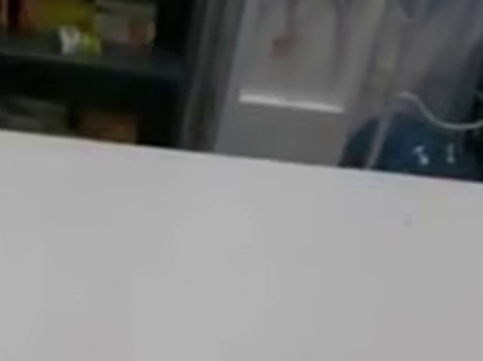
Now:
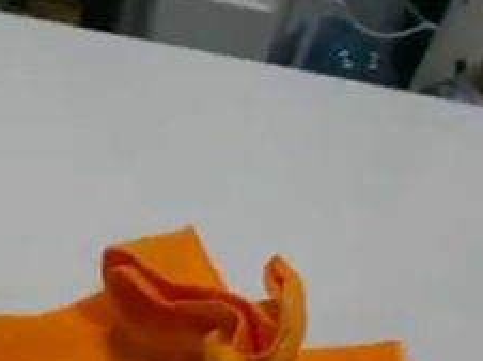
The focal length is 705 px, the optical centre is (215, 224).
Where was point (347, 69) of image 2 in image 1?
[424, 165]
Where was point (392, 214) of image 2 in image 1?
out of view
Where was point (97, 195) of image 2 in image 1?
out of view
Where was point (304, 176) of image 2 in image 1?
out of view
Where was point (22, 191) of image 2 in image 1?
out of view
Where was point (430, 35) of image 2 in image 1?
out of view
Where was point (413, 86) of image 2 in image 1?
out of view
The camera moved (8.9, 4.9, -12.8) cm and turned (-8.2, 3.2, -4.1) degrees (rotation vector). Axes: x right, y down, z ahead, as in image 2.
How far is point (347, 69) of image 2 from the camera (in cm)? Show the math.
Same point in image 1: (424, 165)
Lens distortion: small
Corrected for the turn = (424, 165) rotated by (8.2, -3.2, 4.1) degrees = (393, 77)
Parallax in x = 393 − 347 = 46 px
Pixels from centre = 393 − 215 = 178 px
Depth = (focal length × move right − pixels from centre × move ahead) ÷ parallax = (705 × 8.9 − 178 × (-12.8)) ÷ 46 = (6274.5 − (-2278.4)) ÷ 46 = 8552.9 ÷ 46 = 185.9 cm
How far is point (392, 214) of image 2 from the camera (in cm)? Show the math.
Same point in image 1: out of view, so can't triangulate
Depth by eye ≈ 52.7 cm
